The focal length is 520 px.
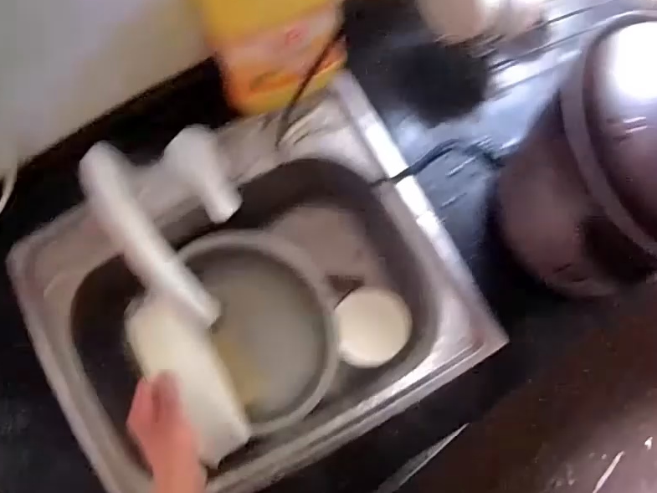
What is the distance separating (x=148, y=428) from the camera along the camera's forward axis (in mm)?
454

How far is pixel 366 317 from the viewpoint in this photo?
713 mm

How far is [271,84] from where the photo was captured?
583 mm

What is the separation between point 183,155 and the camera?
0.53 m

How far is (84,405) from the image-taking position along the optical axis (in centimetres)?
56.2

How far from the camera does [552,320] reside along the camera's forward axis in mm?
1227

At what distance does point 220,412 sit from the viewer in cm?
54.0

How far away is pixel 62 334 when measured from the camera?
59.4 centimetres

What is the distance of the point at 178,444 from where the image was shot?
1.464ft
